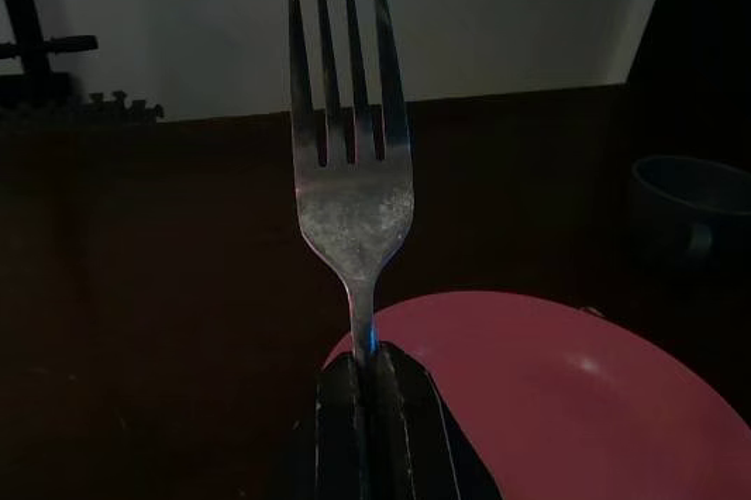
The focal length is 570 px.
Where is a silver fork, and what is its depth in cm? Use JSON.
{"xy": [352, 195], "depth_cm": 12.0}
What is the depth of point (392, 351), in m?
0.106
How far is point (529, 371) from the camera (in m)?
0.300
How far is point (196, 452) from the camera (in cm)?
25.8
